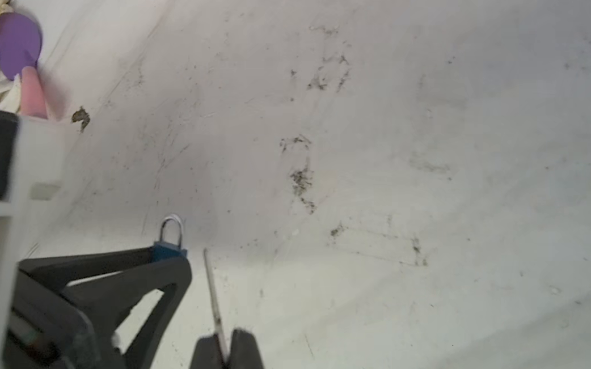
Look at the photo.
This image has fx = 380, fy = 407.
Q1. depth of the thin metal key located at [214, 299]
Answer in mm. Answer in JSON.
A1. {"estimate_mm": 270}

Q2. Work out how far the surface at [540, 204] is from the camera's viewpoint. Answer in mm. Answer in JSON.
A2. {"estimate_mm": 204}

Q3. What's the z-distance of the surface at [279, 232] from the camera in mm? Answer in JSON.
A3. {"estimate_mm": 255}

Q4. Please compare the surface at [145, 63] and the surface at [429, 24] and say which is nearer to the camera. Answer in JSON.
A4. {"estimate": "surface at [429, 24]"}

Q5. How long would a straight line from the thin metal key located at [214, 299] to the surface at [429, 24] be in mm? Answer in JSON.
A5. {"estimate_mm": 213}

